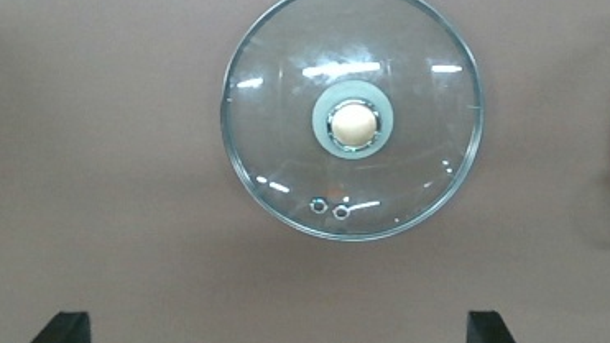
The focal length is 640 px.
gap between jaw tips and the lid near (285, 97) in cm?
42.5 cm in a straight line.
